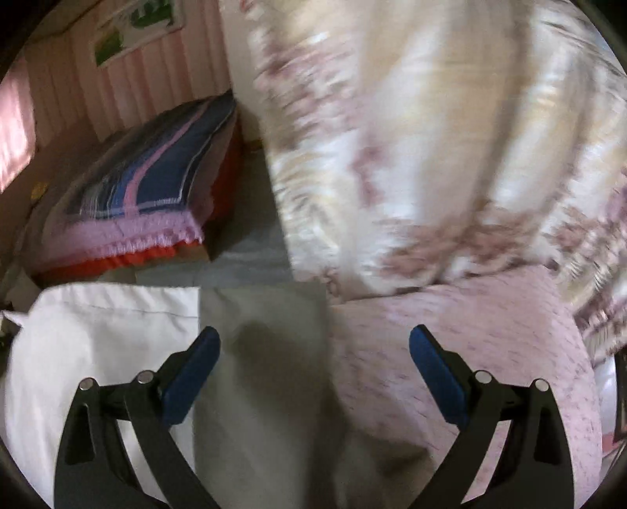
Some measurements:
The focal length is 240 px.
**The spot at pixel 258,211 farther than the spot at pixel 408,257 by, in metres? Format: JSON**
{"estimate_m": 1.309}

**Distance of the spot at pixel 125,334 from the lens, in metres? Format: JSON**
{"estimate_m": 0.156}

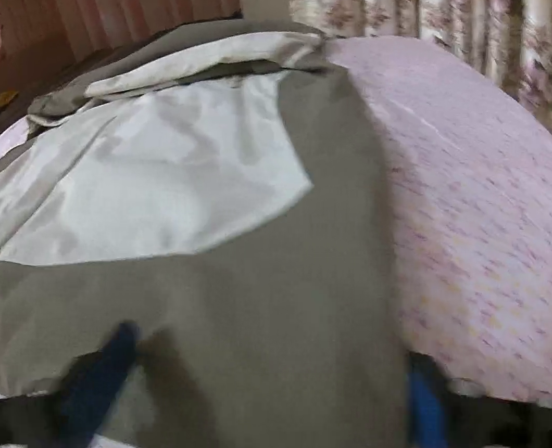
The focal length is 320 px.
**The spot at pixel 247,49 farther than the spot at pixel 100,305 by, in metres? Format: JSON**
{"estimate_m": 0.234}

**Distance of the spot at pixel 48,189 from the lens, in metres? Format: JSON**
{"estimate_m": 0.235}

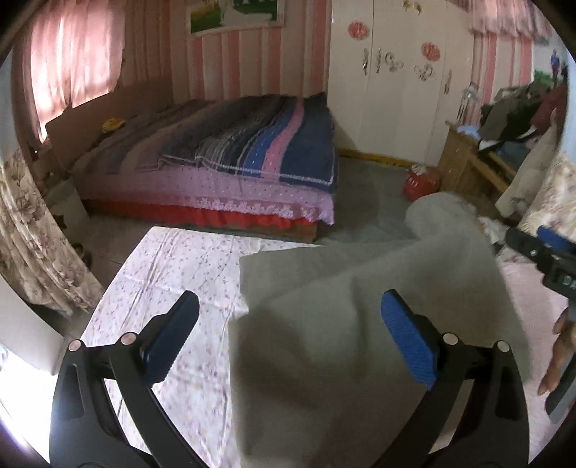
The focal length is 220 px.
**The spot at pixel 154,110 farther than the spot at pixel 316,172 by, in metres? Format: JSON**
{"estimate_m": 1.184}

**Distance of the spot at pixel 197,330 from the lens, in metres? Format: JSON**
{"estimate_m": 0.198}

